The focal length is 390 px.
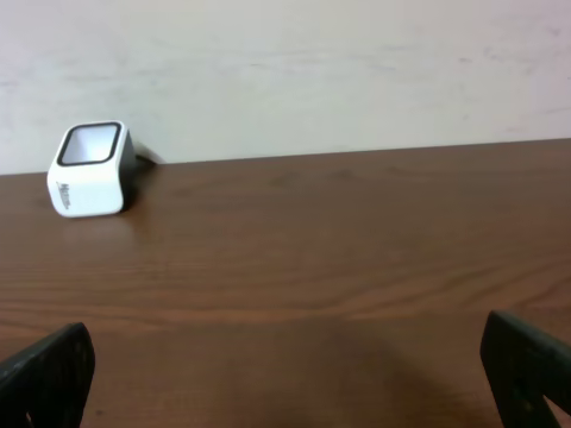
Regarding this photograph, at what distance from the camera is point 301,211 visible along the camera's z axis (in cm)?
46.3

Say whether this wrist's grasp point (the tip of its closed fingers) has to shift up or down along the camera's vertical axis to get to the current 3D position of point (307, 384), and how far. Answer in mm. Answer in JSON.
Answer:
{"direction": "down", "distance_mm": 82}

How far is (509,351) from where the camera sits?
85 mm

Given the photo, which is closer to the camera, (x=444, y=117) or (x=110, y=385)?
(x=110, y=385)

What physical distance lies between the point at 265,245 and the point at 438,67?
365mm

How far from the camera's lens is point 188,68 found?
0.54 metres

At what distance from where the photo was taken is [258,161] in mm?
597

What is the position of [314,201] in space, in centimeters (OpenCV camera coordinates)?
(3.6, -1.5, 47.8)

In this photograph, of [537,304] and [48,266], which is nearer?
[537,304]

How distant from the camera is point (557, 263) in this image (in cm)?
35.6

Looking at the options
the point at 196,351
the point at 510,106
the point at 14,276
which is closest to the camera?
the point at 196,351

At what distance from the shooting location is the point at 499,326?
0.296ft

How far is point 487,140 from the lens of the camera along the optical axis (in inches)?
23.74

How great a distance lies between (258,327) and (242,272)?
0.238 ft

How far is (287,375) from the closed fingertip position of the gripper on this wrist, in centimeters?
19.3

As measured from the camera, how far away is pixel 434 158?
569mm

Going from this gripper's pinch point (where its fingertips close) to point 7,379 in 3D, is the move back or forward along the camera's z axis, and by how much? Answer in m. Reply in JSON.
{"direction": "back", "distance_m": 0.028}

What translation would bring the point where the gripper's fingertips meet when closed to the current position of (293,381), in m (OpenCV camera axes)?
(0.007, 0.081, 0.172)

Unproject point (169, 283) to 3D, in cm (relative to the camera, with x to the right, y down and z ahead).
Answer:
(-11.0, 6.6, 36.3)

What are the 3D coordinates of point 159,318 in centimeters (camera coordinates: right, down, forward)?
(-10.7, 8.8, 32.5)

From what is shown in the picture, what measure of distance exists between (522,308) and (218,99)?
45.1cm

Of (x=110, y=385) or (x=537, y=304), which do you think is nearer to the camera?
(x=110, y=385)

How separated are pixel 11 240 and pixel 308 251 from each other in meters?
0.35

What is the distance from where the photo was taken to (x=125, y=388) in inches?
10.56

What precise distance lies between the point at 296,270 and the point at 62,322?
0.691ft

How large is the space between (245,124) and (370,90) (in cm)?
18.9

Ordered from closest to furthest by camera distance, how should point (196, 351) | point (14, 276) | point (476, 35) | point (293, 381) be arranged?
1. point (293, 381)
2. point (196, 351)
3. point (14, 276)
4. point (476, 35)
